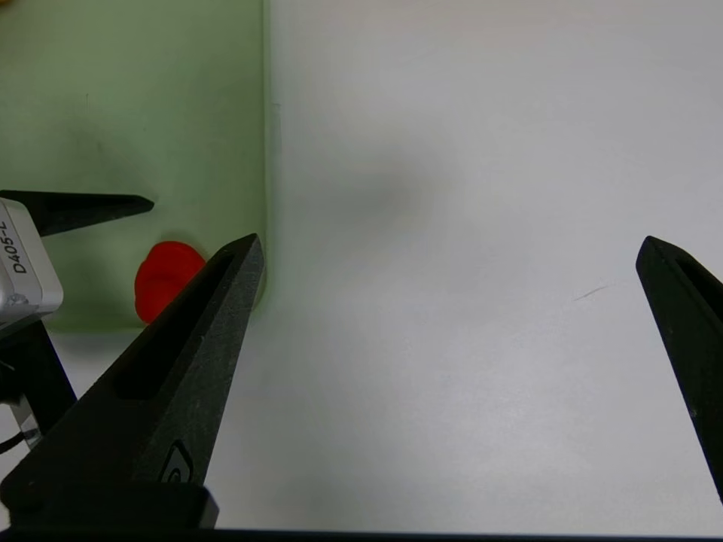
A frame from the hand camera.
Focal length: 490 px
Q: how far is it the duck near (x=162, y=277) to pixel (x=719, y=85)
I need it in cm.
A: Straight line: 36.2 cm.
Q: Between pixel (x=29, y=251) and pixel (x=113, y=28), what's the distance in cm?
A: Just about 20.6 cm.
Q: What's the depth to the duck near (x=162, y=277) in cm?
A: Depth: 29.1 cm.
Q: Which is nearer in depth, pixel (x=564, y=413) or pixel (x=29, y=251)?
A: Pretty sure it's pixel (x=29, y=251).
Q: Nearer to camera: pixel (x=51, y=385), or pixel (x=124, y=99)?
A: Closer: pixel (x=51, y=385)
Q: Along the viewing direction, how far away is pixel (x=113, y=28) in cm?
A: Depth: 31.9 cm.
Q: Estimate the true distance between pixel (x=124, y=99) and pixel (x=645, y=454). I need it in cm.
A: Estimated: 39.7 cm.
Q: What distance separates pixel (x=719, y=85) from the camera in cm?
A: Estimated at 28.9 cm.
